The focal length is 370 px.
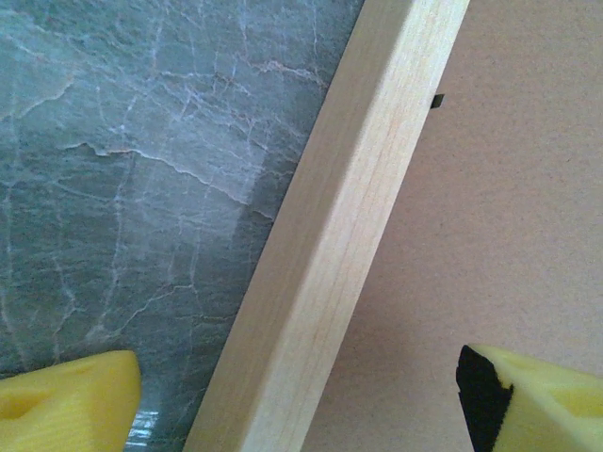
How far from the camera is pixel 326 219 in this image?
0.284 feet

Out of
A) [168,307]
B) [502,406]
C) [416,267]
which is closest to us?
[502,406]

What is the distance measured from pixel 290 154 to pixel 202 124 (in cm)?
2.7

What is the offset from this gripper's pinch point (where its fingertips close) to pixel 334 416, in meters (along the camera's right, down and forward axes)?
(0.011, 0.030, 0.031)

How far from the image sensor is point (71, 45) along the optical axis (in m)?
0.078

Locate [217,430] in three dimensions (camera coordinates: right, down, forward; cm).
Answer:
(-1.9, 5.0, 9.0)

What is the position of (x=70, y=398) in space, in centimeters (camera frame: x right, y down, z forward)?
(-4.1, 3.1, 6.6)

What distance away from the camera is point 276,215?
108 millimetres

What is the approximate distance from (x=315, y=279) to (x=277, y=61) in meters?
0.061

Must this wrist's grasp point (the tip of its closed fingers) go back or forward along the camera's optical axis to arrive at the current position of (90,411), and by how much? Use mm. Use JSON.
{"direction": "back", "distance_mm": 23}

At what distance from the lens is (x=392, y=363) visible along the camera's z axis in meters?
0.137

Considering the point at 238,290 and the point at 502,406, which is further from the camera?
the point at 238,290

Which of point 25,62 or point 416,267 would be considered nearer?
point 25,62

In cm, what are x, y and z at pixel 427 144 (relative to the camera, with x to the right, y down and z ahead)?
(4.6, -2.9, 13.1)

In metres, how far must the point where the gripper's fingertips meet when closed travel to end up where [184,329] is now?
0.033

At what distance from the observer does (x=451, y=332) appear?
15.7 cm

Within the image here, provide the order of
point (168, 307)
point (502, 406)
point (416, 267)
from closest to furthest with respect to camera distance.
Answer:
point (502, 406), point (168, 307), point (416, 267)

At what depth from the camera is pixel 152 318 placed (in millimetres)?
94

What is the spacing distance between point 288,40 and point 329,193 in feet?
0.158

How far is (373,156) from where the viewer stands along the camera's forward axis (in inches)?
3.55

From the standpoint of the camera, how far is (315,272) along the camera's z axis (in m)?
0.086

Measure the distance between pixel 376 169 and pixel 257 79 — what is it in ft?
0.135

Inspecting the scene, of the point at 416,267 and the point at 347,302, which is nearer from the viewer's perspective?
the point at 347,302

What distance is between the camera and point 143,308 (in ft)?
0.304

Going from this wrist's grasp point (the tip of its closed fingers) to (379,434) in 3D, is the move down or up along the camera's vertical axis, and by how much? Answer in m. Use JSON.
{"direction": "down", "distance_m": 0.044}

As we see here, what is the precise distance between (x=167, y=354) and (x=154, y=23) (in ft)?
0.270

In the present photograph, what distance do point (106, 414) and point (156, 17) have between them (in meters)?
0.089
